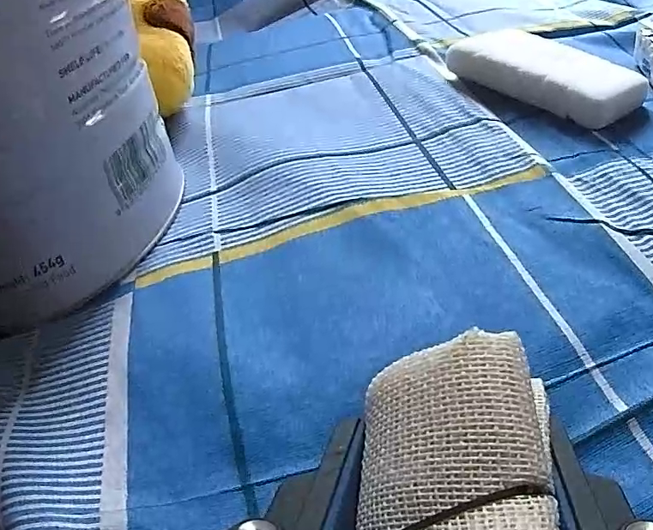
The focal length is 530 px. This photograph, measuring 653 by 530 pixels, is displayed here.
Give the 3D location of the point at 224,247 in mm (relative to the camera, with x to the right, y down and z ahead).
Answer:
(-39, -7, 196)

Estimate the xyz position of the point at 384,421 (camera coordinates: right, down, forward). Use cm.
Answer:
(1.1, 3.2, 10.4)

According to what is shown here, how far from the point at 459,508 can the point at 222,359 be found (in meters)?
0.091

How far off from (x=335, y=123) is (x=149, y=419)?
0.549 ft

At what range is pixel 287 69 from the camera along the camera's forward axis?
31.6cm

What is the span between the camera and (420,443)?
3.68 inches

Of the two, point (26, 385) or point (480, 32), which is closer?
point (26, 385)

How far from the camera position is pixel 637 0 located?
361 millimetres

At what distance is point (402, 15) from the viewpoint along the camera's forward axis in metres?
0.363

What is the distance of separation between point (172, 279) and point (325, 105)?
0.431 feet

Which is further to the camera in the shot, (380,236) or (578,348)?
(380,236)

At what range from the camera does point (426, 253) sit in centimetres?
17.2

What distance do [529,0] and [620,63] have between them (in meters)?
0.132

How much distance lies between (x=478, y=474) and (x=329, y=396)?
5.9 cm

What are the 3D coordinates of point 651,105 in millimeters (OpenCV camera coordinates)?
(166, -88, 229)

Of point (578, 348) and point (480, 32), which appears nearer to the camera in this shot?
point (578, 348)

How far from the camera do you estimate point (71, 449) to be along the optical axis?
138mm

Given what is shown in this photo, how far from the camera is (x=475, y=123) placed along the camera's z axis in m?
0.229

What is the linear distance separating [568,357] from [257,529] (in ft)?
0.312

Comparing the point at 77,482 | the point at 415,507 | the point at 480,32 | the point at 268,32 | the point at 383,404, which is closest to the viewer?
the point at 415,507

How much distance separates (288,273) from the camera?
177mm

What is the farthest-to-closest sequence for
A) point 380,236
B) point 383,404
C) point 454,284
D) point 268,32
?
point 268,32 → point 380,236 → point 454,284 → point 383,404

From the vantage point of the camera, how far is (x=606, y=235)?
0.532 feet
